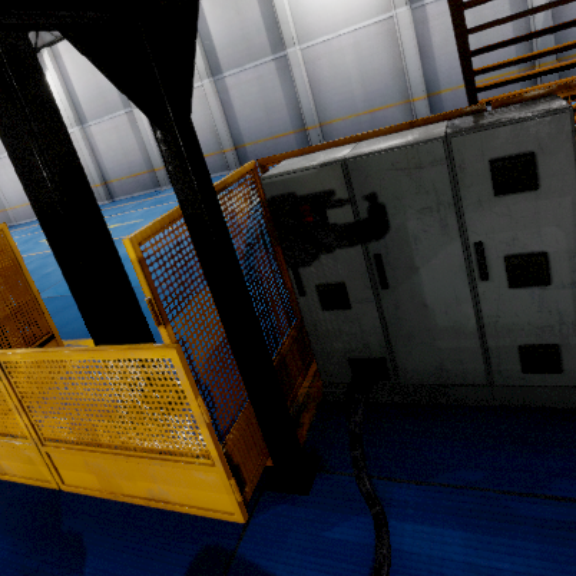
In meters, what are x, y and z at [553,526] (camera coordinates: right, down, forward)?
(1.53, 1.36, 2.99)

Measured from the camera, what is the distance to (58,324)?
8.40m

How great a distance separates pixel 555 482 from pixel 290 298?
255 centimetres

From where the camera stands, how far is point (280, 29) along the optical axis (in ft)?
54.1

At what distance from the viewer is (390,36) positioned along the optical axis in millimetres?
15737

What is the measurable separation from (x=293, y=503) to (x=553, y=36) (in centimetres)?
1653

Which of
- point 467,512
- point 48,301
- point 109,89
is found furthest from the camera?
point 109,89

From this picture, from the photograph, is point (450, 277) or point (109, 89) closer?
point (450, 277)

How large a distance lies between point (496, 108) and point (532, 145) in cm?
73

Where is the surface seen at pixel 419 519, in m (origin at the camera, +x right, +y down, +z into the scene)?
(0.83, 1.46, 3.23)

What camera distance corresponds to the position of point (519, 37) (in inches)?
157

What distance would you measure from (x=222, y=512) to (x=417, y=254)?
2.40 m

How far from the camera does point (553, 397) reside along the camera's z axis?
3.71 metres

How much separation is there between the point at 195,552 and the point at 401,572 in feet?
4.61

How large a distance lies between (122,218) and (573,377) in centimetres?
1661

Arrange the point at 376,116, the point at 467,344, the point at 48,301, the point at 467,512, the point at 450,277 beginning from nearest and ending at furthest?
the point at 467,512, the point at 450,277, the point at 467,344, the point at 48,301, the point at 376,116

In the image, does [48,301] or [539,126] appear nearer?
[539,126]

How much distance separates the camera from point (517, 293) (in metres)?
3.38

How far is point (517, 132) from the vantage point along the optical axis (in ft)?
9.45

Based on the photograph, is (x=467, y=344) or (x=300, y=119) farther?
(x=300, y=119)

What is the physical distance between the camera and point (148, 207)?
1815 cm

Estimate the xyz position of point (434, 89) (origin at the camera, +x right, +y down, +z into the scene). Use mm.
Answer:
(5192, -7157, 16161)

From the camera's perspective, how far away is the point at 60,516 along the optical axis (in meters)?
4.03
